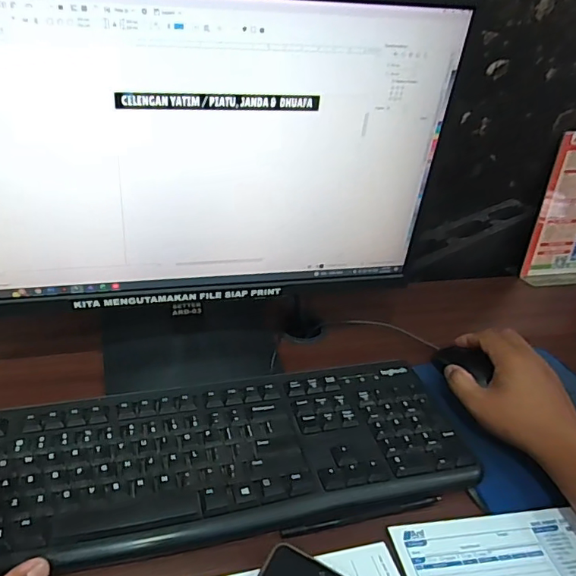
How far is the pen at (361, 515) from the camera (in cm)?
39.7
